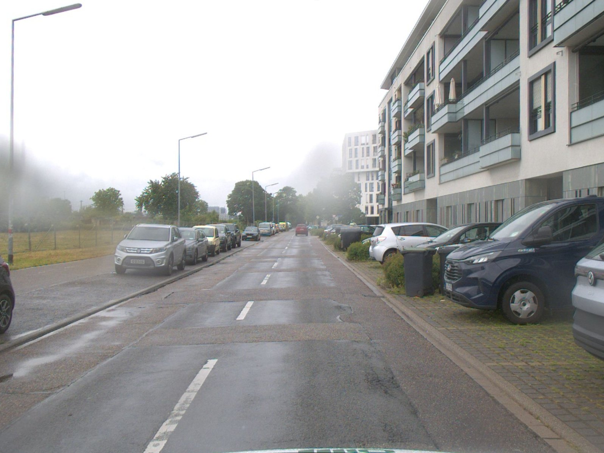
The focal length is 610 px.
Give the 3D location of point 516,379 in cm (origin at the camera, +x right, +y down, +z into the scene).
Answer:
(220, 150, 622)

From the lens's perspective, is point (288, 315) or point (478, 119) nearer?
point (288, 315)

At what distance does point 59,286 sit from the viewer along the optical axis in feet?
53.3

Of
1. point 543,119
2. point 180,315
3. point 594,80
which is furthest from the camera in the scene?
point 594,80

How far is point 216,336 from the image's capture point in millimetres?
8810

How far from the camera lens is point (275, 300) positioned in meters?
13.0

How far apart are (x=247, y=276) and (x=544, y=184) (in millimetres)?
14525

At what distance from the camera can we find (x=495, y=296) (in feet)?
31.4

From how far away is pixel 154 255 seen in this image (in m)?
19.6

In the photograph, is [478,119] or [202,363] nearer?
[202,363]

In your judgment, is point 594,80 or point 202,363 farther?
point 594,80

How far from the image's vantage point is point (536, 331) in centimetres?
899

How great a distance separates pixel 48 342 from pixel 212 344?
2557 millimetres

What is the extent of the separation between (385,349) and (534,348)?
1.88 m

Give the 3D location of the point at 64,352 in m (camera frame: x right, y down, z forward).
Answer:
(-3.19, 1.61, 8.26)

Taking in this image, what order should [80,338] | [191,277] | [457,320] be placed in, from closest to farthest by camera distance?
[80,338] → [457,320] → [191,277]

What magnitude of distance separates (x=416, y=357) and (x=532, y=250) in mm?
3364

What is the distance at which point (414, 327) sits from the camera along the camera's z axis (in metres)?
9.78

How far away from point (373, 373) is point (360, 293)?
341 inches

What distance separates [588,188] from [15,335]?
19.0m

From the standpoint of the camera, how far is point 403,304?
41.0 ft

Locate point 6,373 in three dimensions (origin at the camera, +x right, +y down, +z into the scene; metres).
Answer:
(-3.39, 1.61, 7.08)

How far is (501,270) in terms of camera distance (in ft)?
31.3
